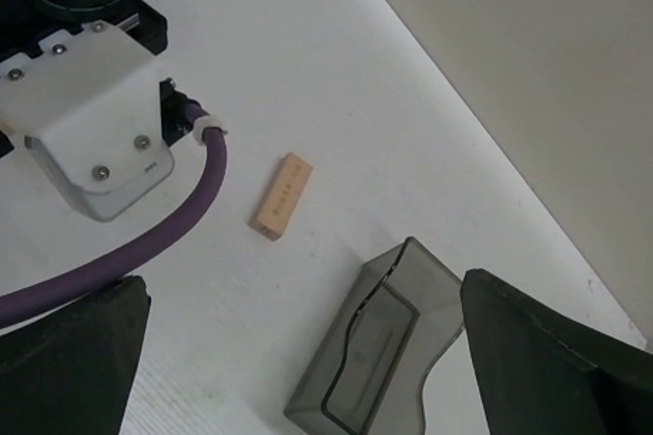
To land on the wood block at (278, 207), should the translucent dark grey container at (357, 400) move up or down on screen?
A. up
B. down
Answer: A
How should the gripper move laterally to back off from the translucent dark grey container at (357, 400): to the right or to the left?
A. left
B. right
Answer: A
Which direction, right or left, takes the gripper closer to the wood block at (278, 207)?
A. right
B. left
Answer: B
